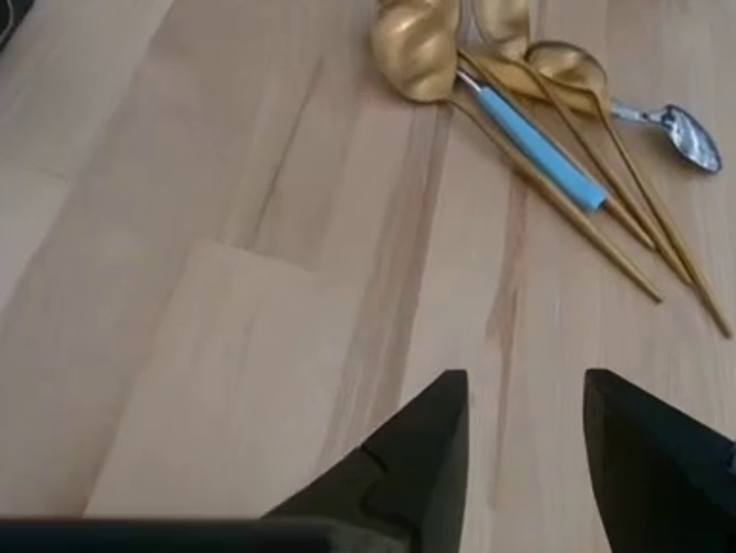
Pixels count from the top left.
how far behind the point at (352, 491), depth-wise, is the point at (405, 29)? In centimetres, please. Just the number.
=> 23.3
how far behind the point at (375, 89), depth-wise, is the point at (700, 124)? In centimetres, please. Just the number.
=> 7.1
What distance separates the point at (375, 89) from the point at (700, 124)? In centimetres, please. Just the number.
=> 22.8
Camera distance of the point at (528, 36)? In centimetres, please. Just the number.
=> 34.0
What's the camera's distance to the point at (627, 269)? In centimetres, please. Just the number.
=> 30.3
